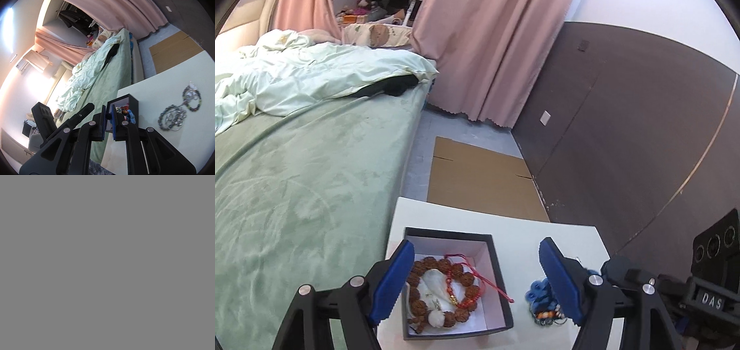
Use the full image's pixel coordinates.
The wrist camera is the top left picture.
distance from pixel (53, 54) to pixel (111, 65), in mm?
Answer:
About 2578 millimeters.
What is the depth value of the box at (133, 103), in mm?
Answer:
About 246 millimeters.
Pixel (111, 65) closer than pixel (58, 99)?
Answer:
Yes.
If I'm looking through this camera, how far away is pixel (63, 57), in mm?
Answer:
About 2128 millimeters.
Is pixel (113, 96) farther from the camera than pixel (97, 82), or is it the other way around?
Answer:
Pixel (97, 82).
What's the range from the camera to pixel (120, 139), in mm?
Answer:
About 68 millimeters.
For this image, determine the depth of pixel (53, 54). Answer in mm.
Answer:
About 2191 millimeters.
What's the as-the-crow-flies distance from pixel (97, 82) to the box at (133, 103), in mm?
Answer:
About 494 millimeters.
